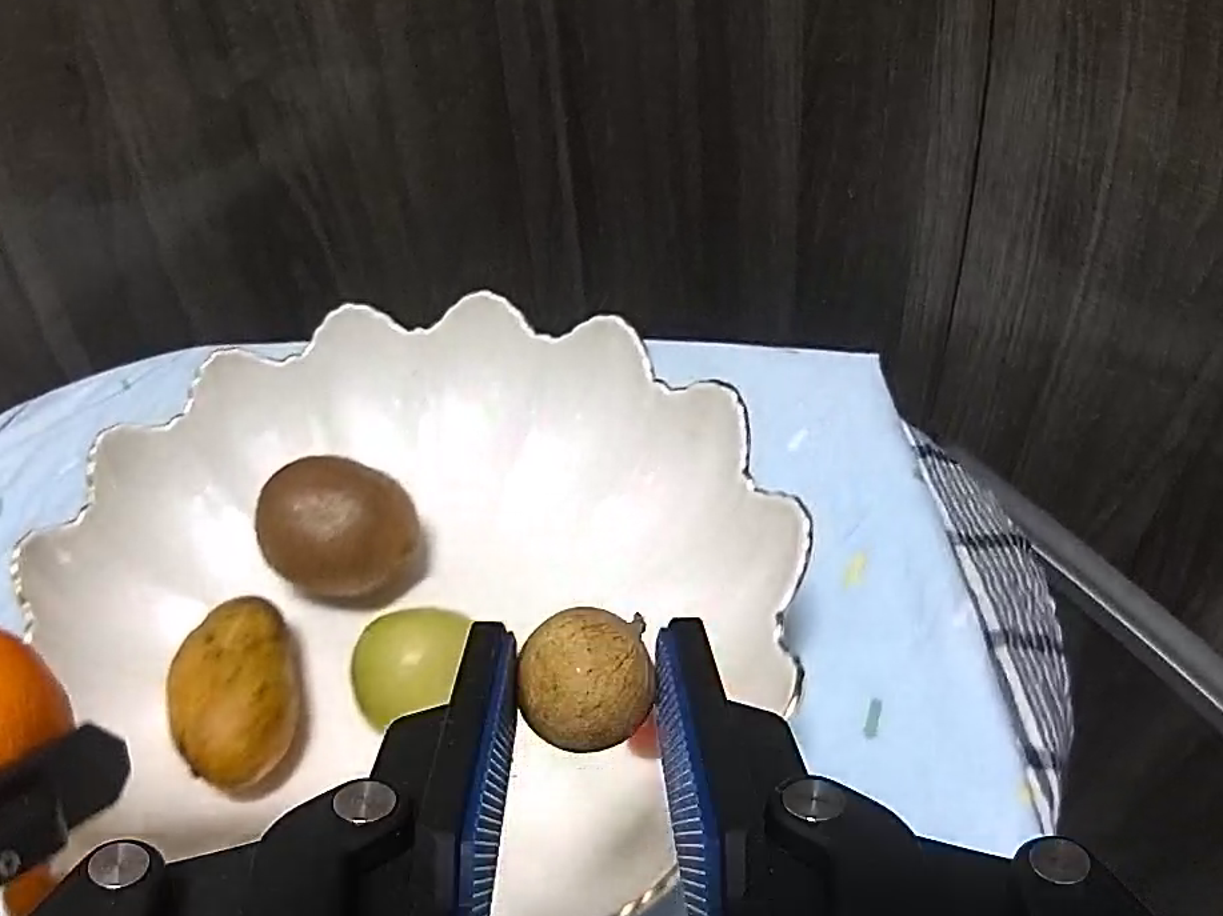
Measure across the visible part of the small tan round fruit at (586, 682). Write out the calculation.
Physical size ≈ 2.0 cm
Edges: (586, 607), (586, 751)
Size in pixels = 751 − 607 = 144 px
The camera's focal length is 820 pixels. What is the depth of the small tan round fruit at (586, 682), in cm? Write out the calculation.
Distance = focal length × physical size ÷ size in pixels = 820 × 2.0 ÷ 144 = 11.4 cm
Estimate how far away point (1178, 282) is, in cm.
25.5
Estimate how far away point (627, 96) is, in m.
0.545
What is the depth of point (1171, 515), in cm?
29.5
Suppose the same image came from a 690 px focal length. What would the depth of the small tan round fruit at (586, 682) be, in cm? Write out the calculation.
Distance = focal length × physical size ÷ size in pixels = 690 × 2.0 ÷ 144 = 9.6 cm
